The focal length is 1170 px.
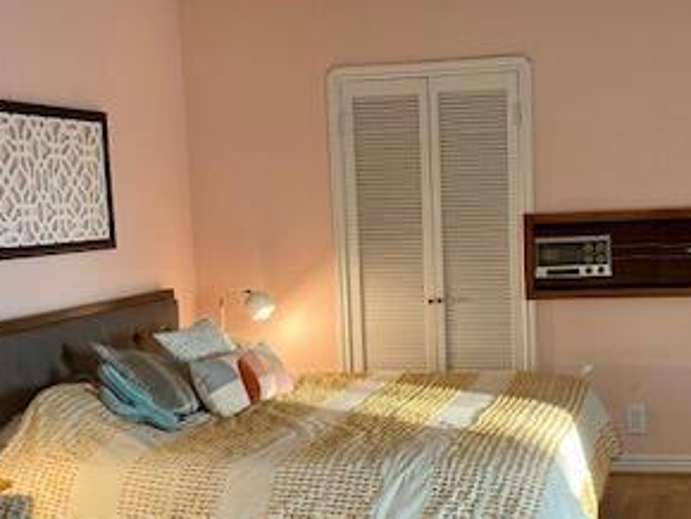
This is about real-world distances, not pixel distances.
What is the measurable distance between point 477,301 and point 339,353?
753 millimetres

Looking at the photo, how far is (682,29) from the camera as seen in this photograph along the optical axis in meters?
5.24

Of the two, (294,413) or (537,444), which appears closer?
(537,444)

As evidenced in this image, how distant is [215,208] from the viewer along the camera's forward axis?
5.95 metres

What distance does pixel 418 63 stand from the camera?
5.58 m

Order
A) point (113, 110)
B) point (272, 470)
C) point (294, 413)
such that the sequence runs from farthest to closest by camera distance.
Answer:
point (113, 110), point (294, 413), point (272, 470)

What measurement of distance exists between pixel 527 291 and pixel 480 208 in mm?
457

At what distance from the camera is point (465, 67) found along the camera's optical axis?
5505 millimetres

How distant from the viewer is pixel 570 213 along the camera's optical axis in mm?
5416

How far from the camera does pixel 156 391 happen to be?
4.15m

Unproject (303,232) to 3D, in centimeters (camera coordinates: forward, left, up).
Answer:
(581, 20, 13)

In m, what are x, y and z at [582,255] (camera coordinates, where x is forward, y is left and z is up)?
(5.41, -1.11, 0.02)

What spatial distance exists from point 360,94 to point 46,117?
163cm

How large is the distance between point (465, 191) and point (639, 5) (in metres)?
1.16

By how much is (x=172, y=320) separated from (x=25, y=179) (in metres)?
1.25

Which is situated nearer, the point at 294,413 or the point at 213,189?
the point at 294,413

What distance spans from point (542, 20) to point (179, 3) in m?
1.80

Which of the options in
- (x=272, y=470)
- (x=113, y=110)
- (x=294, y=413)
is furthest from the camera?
(x=113, y=110)

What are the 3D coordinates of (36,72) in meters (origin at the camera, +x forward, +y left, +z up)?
(4.67, 1.19, 0.72)

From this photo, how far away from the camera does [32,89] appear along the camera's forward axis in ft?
15.2

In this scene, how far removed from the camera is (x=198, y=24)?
19.4ft

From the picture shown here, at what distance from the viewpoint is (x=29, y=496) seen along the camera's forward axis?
3.70m

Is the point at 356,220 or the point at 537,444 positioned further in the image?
the point at 356,220
